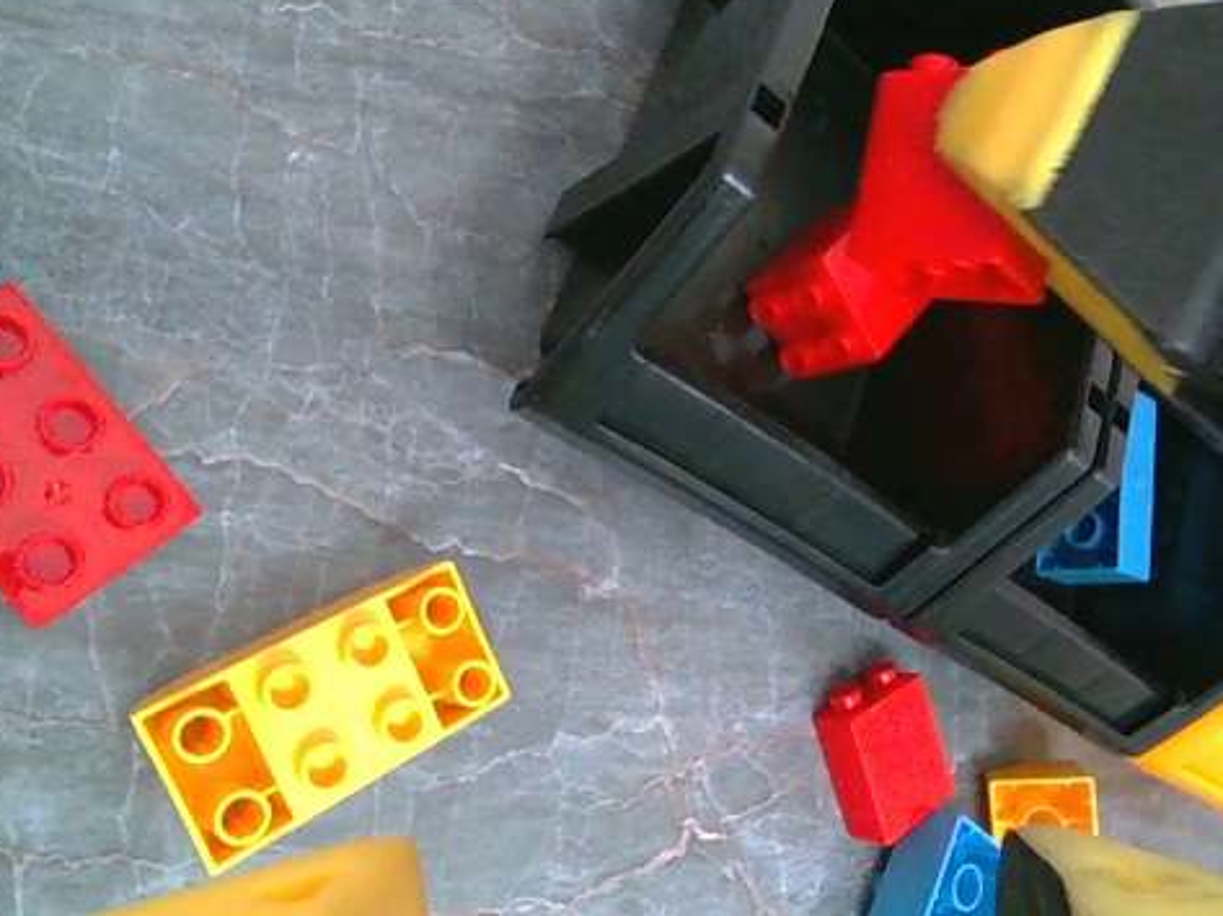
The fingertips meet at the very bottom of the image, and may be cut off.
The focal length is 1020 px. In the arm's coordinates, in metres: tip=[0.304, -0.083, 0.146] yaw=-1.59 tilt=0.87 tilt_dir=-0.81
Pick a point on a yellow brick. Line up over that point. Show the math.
Yellow brick: at (324, 712)
Going straight down, the gripper lands at: (300, 760)
Error right in the image ≈ 0.004 m
Error up in the image ≈ 0.008 m
Image right, in the arm's axes = (cos(yaw), sin(yaw)) = (cos(-1.59), sin(-1.59)) = (-0.019, -1.000)
Image up, in the arm's axes = (-sin(yaw), cos(yaw)) = (1.000, -0.019)
Move = error right × image right + error up × image up = 0.004 × (-0.019, -1.000) + 0.008 × (1.000, -0.019) = (0.008, -0.004) m
Target = tip + move = (0.304, -0.083) + (0.008, -0.004) = (0.312, -0.087) m
Length of the move = √(0.008² + (-0.004)²) = 0.009 m
Lined up before the move (within 0.02 m)? 0.009 < 0.02, so yes
